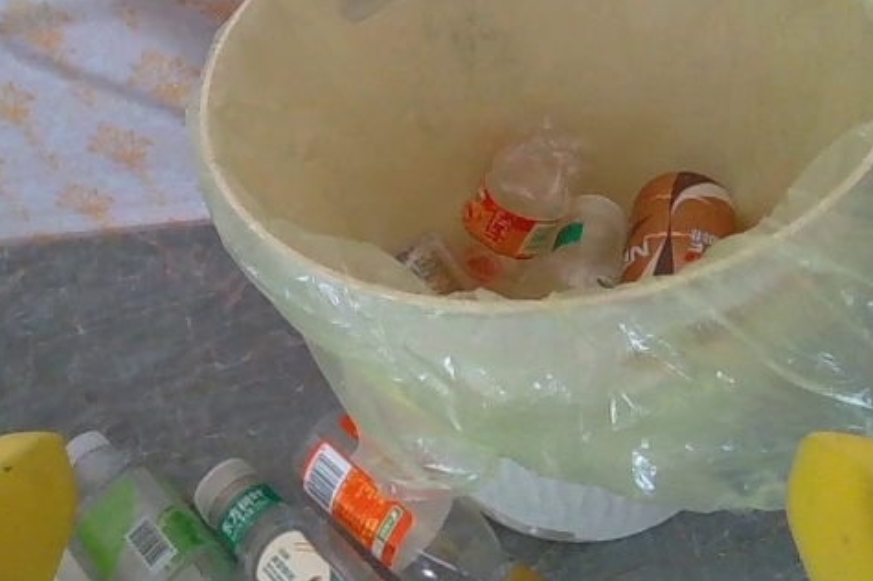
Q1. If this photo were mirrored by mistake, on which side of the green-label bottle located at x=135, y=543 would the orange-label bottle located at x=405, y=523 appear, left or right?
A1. Left

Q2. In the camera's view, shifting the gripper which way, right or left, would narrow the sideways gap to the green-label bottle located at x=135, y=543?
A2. Left

